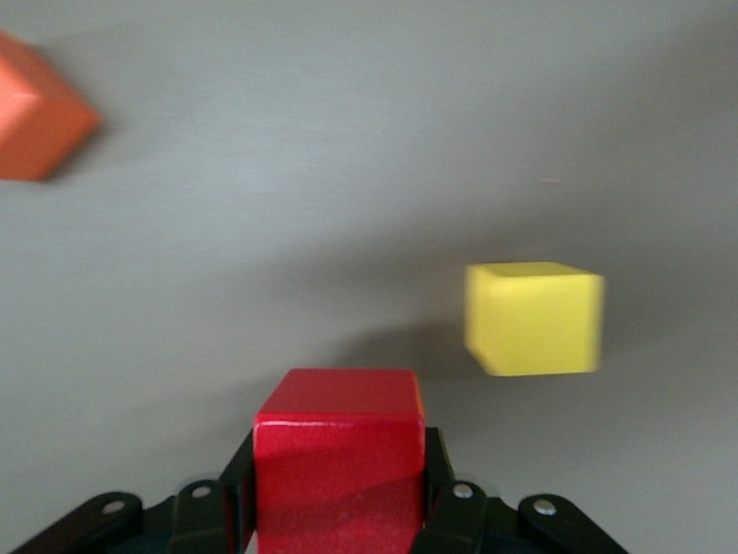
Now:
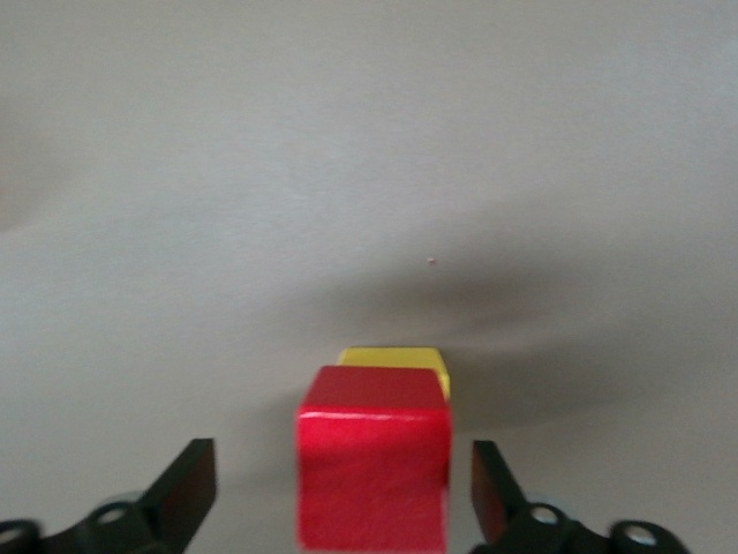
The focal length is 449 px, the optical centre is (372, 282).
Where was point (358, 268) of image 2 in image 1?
[488, 188]
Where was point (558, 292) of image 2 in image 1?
[663, 206]
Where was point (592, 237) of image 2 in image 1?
[695, 154]
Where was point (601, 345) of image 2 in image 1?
[697, 253]
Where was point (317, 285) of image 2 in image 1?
[451, 205]
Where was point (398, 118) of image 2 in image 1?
[529, 43]
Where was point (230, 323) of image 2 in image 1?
[367, 244]
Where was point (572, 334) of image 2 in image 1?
[673, 243]
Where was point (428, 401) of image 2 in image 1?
moved
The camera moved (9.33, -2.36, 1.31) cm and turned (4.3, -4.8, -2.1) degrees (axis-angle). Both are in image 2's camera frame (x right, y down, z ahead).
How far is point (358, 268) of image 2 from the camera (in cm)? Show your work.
Same point in image 1: (488, 188)
Lens distortion: small
Without the rotation = (488, 188) rotated by (-4.3, 4.8, 2.1) degrees = (530, 226)
Parallax in x = 530 - 358 = 172 px
Pixels from centre = 530 - 372 = 158 px
Depth = (focal length * move right - pixels from centre * move ahead) / parallax = (449 * 9.33 - 158 * 1.31) / 172 = (4189.17 - 206.98) / 172 = 3982.19 / 172 = 23.2 cm
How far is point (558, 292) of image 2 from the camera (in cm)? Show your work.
Same point in image 1: (663, 206)
Lens distortion: small
Without the rotation = (663, 206) rotated by (-4.3, 4.8, 2.1) degrees = (719, 249)
Parallax in x = 719 - 558 = 161 px
Pixels from centre = 719 - 372 = 347 px
Depth = (focal length * move right - pixels from centre * move ahead) / parallax = (449 * 9.33 - 347 * 1.31) / 161 = (4189.17 - 454.57) / 161 = 3734.6 / 161 = 23.2 cm
